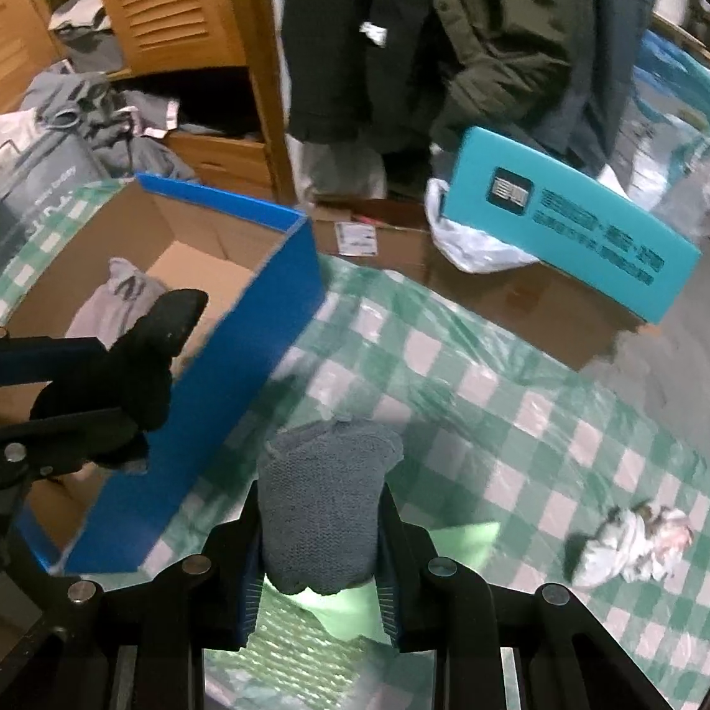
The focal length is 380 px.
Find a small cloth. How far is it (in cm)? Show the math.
Pixel: (323, 472)
Opposite edges: (259, 507), (377, 507)
Apparent span = 377 − 259 = 118 px
True span ≈ 3.1 cm
Distance from the camera = focal length × true span ÷ apparent span = 380 × 3.1 ÷ 118 = 10.0 cm
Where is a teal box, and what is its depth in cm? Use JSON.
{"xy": [510, 191], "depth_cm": 37.3}
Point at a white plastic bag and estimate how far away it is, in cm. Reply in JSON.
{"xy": [472, 250], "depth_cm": 44.0}
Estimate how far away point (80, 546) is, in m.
0.194
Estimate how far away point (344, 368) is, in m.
0.320
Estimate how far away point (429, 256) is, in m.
0.666
